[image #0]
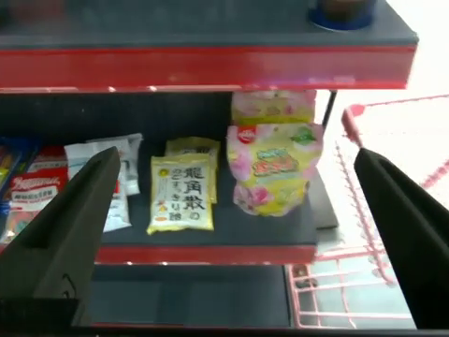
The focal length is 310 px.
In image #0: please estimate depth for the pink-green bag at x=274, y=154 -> 0.547m
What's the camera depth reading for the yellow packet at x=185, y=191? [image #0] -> 0.643m
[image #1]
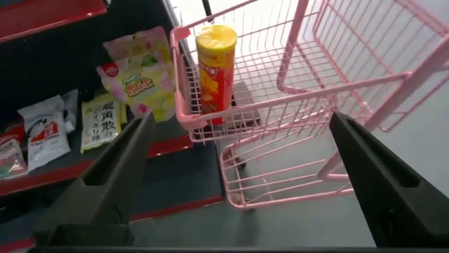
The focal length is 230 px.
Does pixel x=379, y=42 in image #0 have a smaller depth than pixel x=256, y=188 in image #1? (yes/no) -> Yes
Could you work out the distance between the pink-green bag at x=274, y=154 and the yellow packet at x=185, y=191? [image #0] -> 0.208m
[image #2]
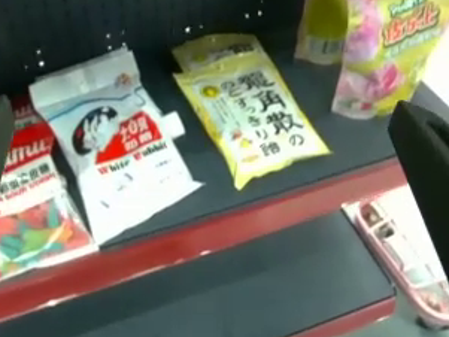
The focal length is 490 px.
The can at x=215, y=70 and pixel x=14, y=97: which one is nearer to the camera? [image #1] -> The can at x=215, y=70
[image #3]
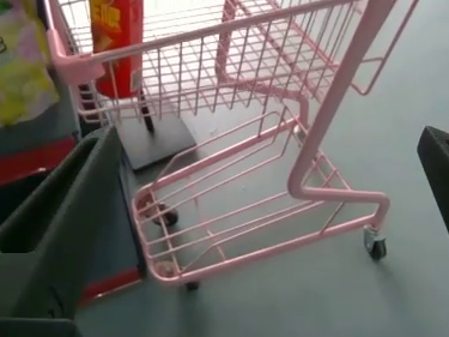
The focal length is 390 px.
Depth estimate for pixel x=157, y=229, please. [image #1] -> 1.022m
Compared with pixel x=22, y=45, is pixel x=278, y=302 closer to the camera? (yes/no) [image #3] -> No
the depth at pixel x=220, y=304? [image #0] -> 0.890m
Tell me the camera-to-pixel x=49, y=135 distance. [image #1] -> 0.699m
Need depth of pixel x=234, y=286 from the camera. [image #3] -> 1.024m
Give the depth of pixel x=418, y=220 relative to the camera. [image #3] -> 1.130m
